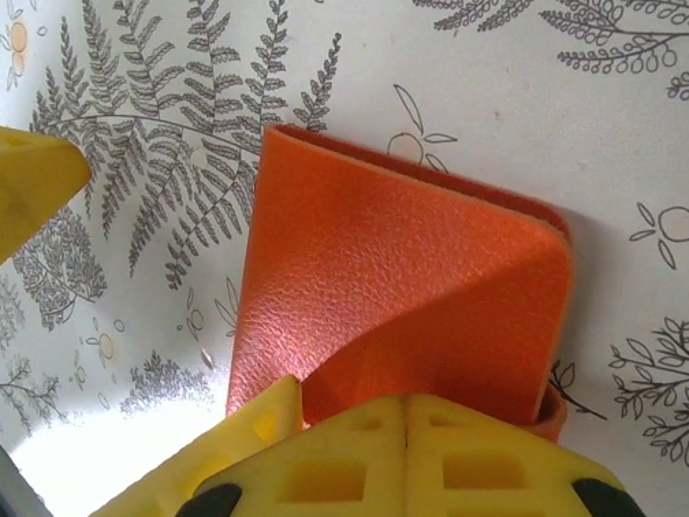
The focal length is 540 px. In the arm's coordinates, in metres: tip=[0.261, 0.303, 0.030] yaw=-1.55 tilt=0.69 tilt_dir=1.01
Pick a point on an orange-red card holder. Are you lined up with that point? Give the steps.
Orange-red card holder: pixel (395, 287)
Spot straight below the gripper: (457, 386)
Offset right in the picture ≈ -0.007 m
Offset up in the picture ≈ 0.022 m
Picture right, in the arm's axes = (cos(yaw), sin(yaw)) = (cos(-1.55), sin(-1.55)) = (0.021, -1.000)
Picture up, in the arm's axes = (-sin(yaw), cos(yaw)) = (1.000, 0.021)
Move = offset right × picture right + offset up × picture up = -0.007 × (0.021, -1.000) + 0.022 × (1.000, 0.021) = (0.022, 0.007) m
Goal = tip + move = (0.261, 0.303) + (0.022, 0.007) = (0.283, 0.310) m
Distance to move = √(0.022² + 0.007²) = 0.023 m
Lined up (within 0.02 m)? 0.023 ≥ 0.02, so no
